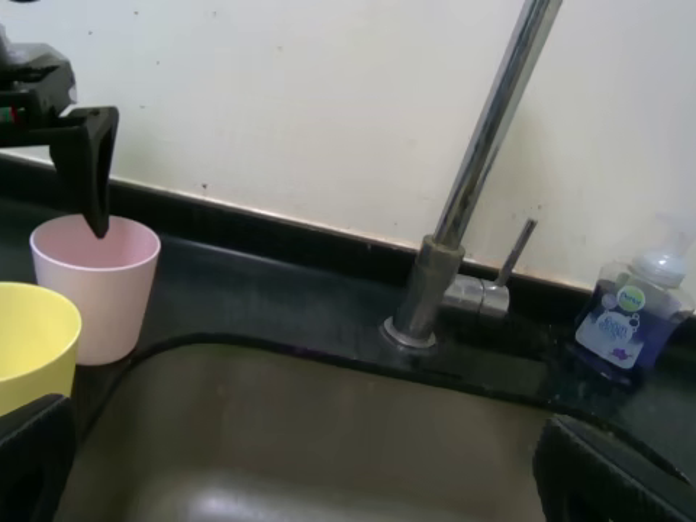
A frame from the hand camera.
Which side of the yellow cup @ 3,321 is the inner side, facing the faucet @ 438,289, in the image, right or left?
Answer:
right
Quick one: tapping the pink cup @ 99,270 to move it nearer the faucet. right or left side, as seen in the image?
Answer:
left
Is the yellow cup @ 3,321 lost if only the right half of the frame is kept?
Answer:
yes
